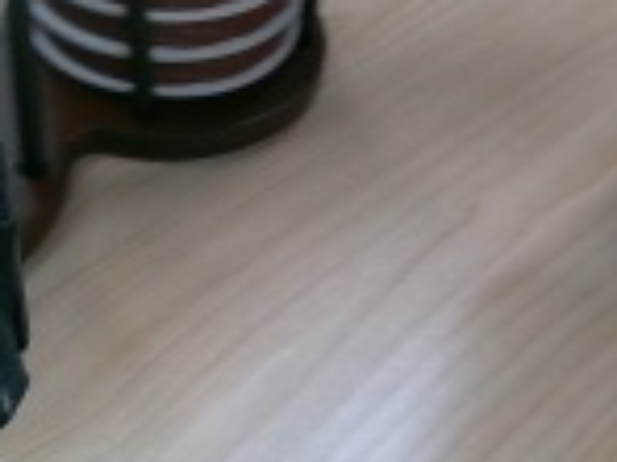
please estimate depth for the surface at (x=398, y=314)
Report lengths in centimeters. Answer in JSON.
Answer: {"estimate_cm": 24.7}
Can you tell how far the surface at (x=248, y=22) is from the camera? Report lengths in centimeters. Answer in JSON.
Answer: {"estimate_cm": 25.9}
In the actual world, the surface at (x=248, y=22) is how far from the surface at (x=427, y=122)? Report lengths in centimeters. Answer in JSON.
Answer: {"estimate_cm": 7.5}
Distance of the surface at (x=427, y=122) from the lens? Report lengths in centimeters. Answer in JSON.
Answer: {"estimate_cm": 30.1}
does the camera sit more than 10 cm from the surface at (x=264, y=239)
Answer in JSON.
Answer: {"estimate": true}
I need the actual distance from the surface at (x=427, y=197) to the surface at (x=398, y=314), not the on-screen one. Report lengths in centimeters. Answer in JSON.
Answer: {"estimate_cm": 4.7}
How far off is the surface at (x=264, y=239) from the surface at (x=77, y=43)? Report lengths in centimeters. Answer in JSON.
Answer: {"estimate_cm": 7.7}
